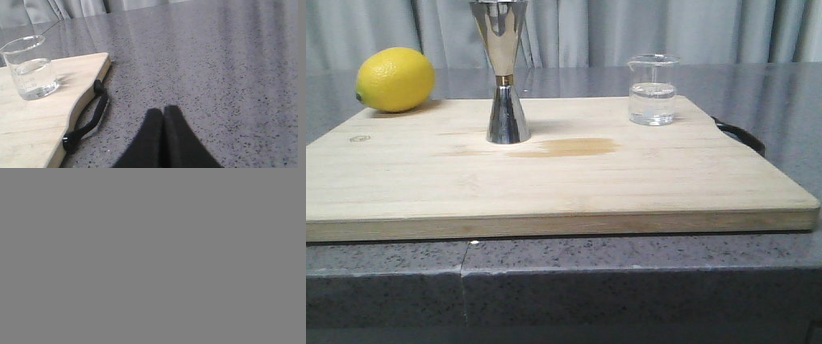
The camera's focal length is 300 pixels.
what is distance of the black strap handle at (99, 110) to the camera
About 0.296 m
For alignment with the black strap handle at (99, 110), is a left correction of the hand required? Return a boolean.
True
